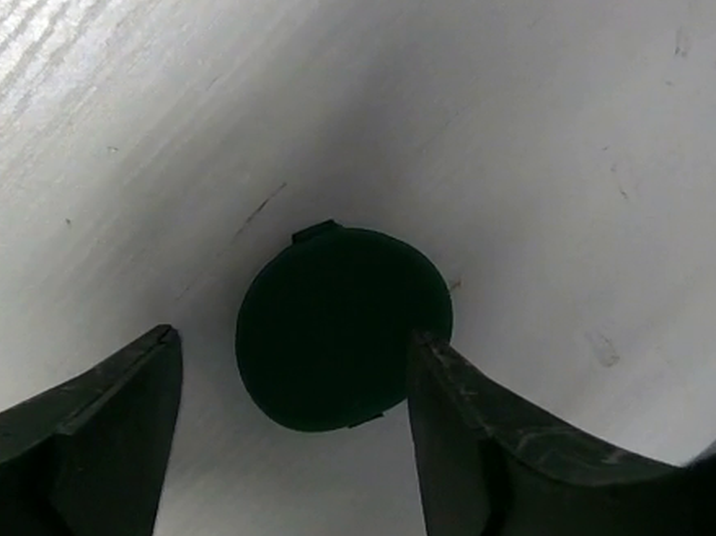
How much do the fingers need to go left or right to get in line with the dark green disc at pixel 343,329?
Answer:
right: 1.2 centimeters
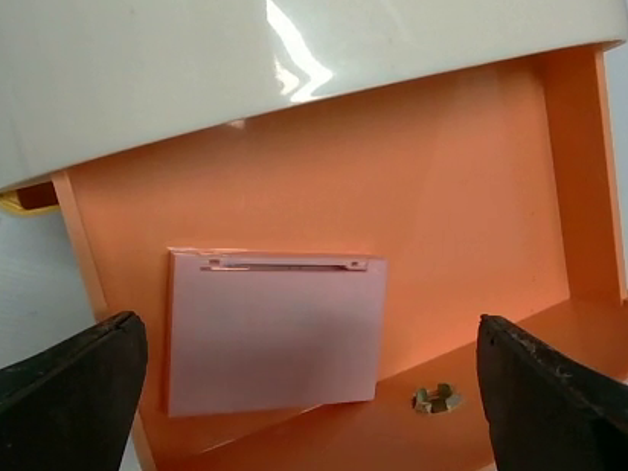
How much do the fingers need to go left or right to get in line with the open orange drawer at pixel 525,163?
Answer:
right: 8.3 centimeters
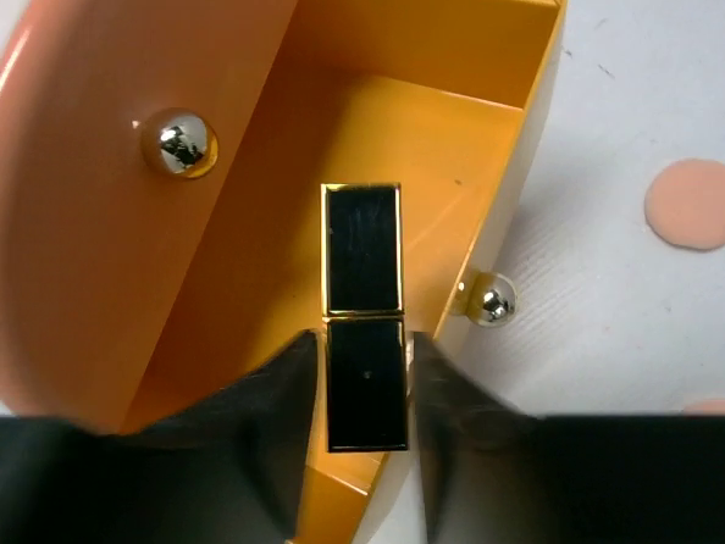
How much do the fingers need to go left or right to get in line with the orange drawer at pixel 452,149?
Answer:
right: 4.1 centimeters
